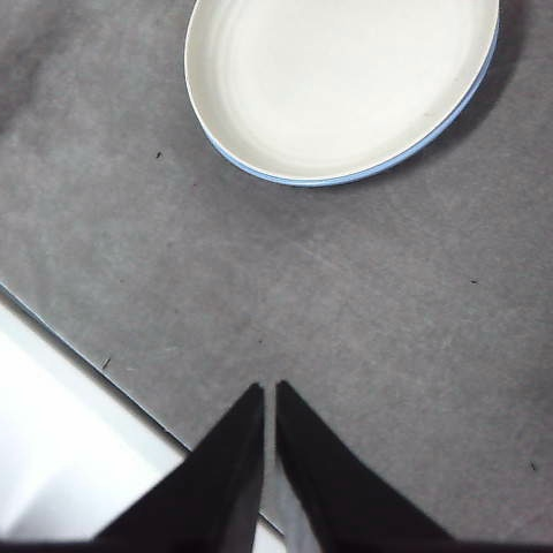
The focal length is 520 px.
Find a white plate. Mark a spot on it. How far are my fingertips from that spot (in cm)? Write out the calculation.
Where the fingertips would meet: at (271, 399), depth ≈ 12.3 cm
White plate: at (316, 92), depth ≈ 35.4 cm
Forward = object depth - fingertip depth = 35.4 - 12.3 = 23.1 cm
Right of the fingertips ≈ 3.2 cm
Down from the fingertips ≈ -15.4 cm
Straight-line distance = √(forward² + right² + down²) = √(23.1² + 3.2² + (-15.4)²) = 27.9 cm
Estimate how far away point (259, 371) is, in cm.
32.3
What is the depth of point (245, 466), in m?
0.09
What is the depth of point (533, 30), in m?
0.32
